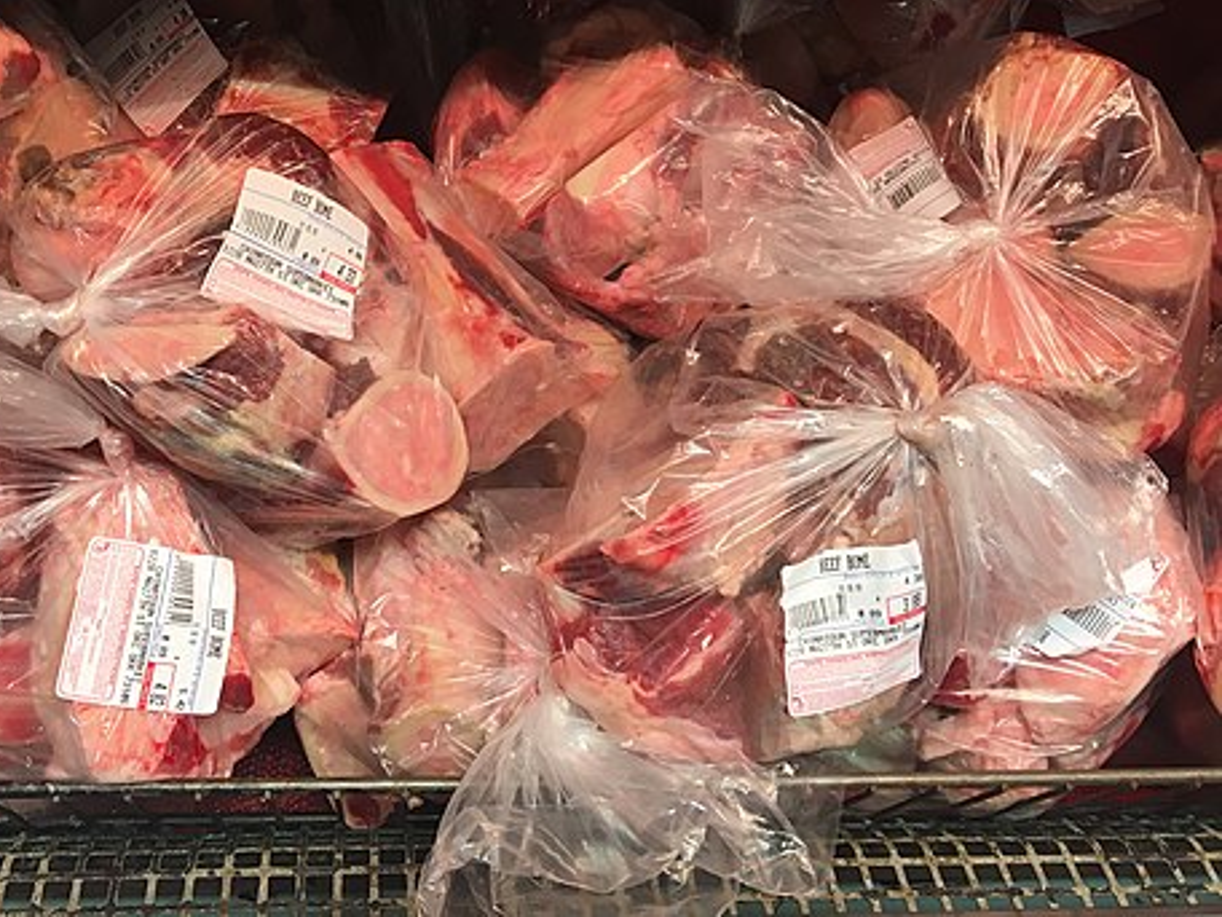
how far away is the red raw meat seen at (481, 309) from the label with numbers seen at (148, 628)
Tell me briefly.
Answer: Estimated: 7.8 inches.
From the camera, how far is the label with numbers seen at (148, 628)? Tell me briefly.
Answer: 37.6 inches, roughly.
